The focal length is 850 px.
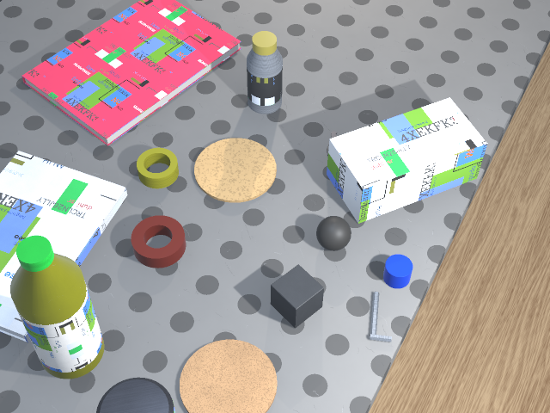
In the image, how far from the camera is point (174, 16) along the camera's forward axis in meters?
1.201

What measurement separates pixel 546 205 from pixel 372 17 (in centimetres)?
93.8

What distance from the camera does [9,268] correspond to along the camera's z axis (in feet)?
3.090

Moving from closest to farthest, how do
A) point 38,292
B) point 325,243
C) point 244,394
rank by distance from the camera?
point 38,292 < point 244,394 < point 325,243

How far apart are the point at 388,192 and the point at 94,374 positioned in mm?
379

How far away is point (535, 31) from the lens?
3.969ft

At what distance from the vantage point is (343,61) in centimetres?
116.8

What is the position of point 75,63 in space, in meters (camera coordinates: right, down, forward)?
(-0.265, -0.190, 1.142)

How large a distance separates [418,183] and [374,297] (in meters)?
0.151

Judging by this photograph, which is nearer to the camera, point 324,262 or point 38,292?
point 38,292

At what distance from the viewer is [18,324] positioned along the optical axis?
899mm

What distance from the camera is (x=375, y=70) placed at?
45.61 inches

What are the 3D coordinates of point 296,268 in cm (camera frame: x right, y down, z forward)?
(2.3, 6.6, 91.3)

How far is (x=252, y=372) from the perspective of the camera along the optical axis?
877 mm

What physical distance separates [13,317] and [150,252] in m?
0.159

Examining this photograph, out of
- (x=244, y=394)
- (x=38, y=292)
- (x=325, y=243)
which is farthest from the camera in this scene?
(x=325, y=243)

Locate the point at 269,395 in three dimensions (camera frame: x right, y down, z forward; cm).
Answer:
(-0.6, 19.0, 86.2)

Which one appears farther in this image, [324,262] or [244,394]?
[324,262]

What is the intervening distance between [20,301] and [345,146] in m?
0.405

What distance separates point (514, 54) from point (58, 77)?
2.034ft

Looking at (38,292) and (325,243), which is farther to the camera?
(325,243)

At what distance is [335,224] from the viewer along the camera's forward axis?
94.9cm

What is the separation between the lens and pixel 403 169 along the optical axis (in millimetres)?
965
